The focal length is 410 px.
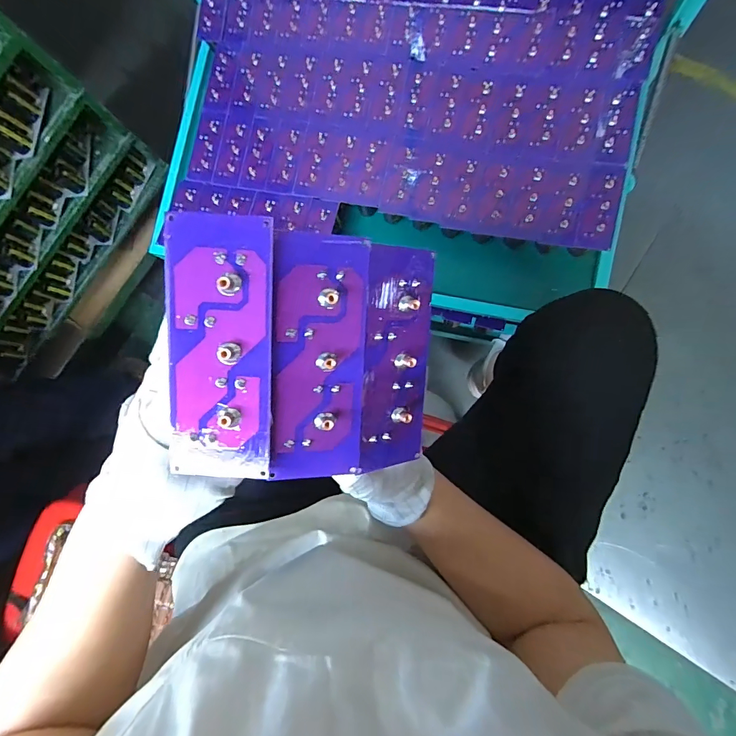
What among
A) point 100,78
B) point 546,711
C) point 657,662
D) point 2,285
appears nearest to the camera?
point 546,711

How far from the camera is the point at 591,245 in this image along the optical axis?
642 millimetres

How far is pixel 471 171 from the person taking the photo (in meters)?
0.689

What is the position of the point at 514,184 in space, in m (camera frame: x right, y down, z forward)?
(0.243, -0.302, 0.670)

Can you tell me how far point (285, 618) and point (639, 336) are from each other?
42.8cm

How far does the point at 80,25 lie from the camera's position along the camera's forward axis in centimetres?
147.9

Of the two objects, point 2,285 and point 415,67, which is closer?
point 415,67

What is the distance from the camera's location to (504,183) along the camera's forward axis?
675 mm

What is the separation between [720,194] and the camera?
1124 mm

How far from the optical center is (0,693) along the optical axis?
26.8 cm

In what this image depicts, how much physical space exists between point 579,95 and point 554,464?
616 millimetres

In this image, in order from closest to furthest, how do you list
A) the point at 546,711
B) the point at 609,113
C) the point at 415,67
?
1. the point at 546,711
2. the point at 609,113
3. the point at 415,67

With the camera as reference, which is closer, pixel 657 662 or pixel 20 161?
pixel 20 161

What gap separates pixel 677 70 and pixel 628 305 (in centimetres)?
136.9

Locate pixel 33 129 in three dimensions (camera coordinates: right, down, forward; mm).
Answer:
(-623, -444, 756)

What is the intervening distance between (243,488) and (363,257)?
323 millimetres

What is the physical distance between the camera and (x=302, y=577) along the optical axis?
0.288 meters

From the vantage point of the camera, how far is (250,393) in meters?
0.218

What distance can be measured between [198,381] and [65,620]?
196mm

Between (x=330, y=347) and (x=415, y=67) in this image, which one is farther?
(x=415, y=67)

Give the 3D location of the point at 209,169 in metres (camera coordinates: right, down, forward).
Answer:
(-0.299, -0.374, 0.766)

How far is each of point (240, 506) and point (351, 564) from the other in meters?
0.162

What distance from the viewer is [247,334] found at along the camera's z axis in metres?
0.213
